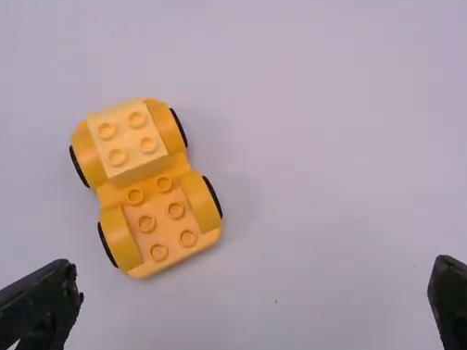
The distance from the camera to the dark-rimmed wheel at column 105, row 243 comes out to 17.7 cm.
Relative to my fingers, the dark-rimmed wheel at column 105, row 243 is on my left.
